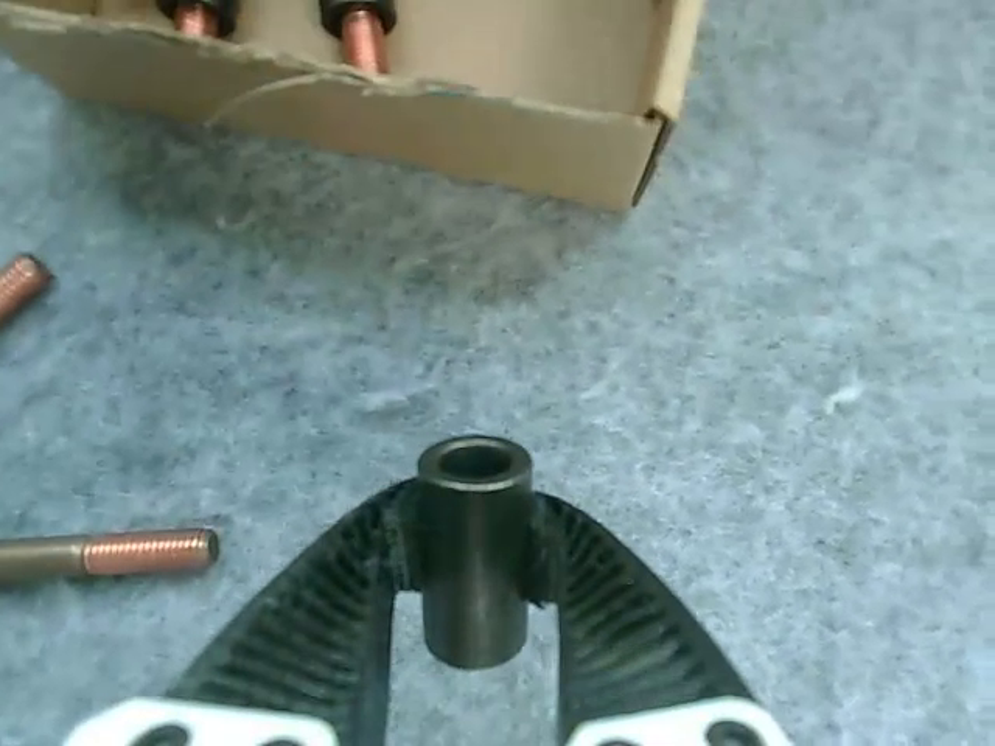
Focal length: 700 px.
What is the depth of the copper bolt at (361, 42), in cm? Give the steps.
Physical span ~ 1.0 cm
Endpoints: (341, 45), (384, 40)
Span in pixels = sqrt((384 - 341)**2 + (45 - 40)**2) = 43 px
Distance = focal length * physical span / span in pixels = 700 * 1.0 / 43 = 16.3 cm
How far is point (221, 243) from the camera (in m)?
0.180
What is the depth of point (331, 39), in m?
0.181
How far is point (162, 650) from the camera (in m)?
0.173
